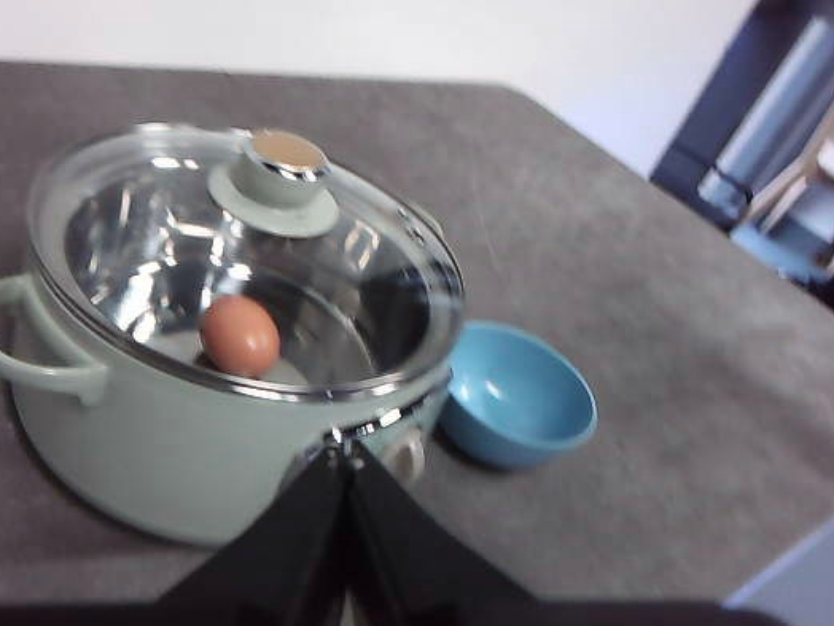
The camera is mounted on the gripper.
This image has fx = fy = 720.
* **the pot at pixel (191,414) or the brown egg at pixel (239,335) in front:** the pot
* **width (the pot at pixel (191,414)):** 22 cm
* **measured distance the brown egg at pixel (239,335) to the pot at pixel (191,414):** 10 cm
